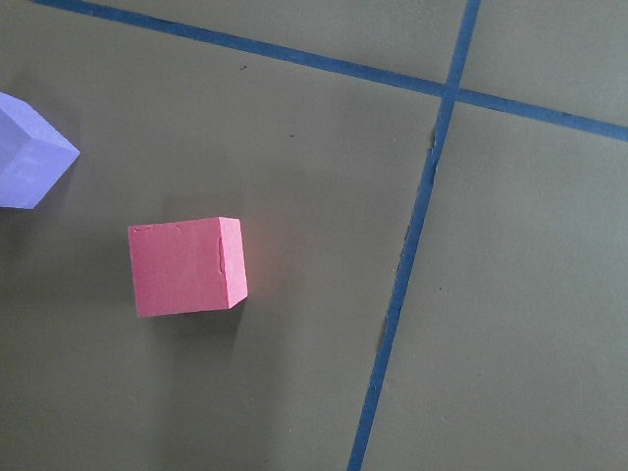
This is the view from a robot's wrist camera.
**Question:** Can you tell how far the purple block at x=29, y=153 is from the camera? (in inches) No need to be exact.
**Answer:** about 12 inches

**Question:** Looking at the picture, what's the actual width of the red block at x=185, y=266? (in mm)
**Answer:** about 81 millimeters

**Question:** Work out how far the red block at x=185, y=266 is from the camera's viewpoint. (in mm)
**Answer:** about 293 millimeters

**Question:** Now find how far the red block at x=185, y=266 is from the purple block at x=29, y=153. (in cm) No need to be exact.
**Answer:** about 14 centimeters

